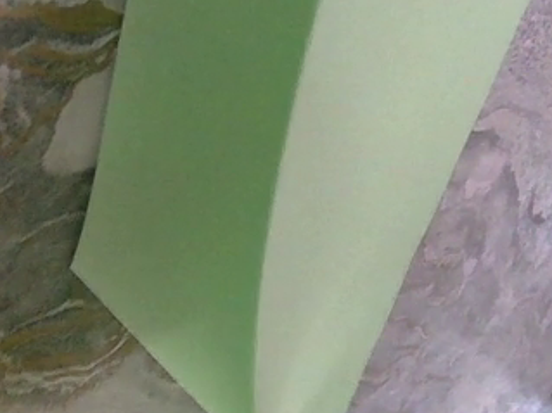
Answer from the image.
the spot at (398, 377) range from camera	22.4 centimeters
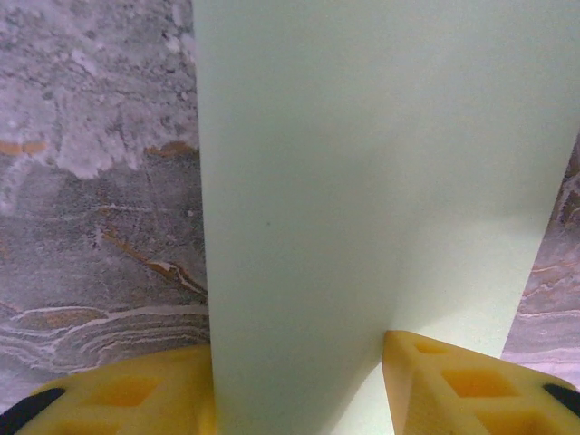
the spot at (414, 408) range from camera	7.0 centimeters
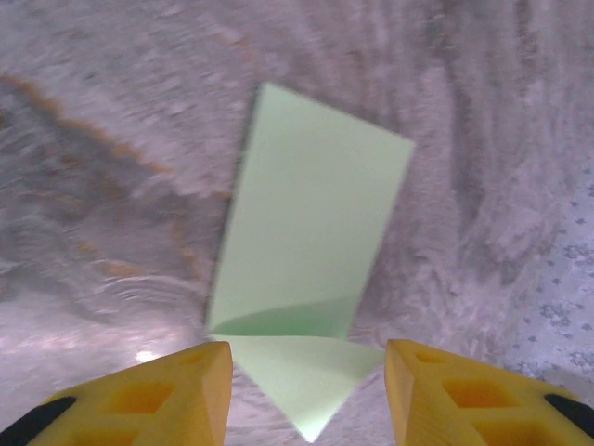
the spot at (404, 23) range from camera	17.9 centimeters
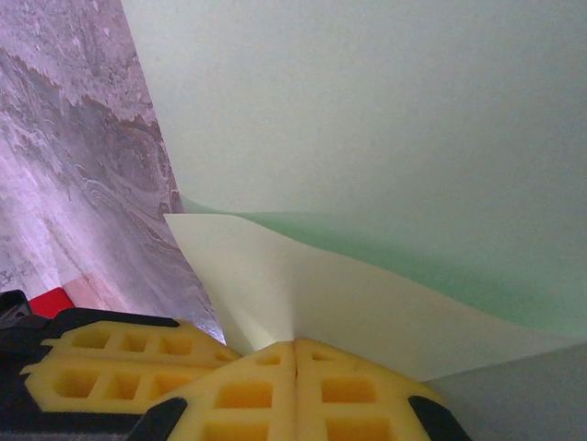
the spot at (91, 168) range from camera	14.8 centimeters
